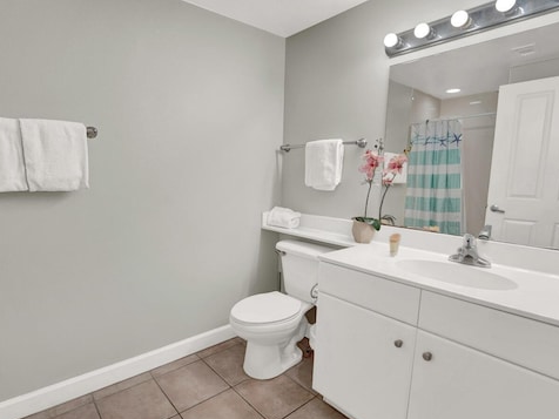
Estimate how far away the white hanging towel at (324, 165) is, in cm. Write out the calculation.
Edge pixels: (324, 139), (324, 191)
True size ~ 33.9 cm
Size in the image = 191 - 139 = 52 px
Focal length ~ 310 px
Distance = focal length * true size / size in the image = 310 * 33.9 / 52 = 202.1 cm
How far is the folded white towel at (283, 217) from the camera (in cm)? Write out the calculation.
Edge pixels: (266, 214), (300, 220)
True size ~ 25.8 cm
Size in the image = sqrt((300 - 266)**2 + (220 - 214)**2) = 35 px
Distance = focal length * true size / size in the image = 310 * 25.8 / 35 = 228.5 cm
